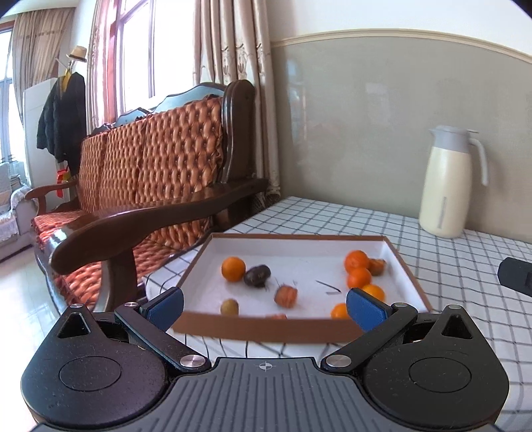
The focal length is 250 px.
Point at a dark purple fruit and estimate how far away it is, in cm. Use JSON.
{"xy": [257, 275], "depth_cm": 36.5}
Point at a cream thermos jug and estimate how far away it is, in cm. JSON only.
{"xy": [447, 182], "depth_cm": 45.5}
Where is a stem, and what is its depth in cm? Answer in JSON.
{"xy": [329, 286], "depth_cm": 37.5}
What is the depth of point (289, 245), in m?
0.450
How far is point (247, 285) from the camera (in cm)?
37.4
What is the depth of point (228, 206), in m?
0.661
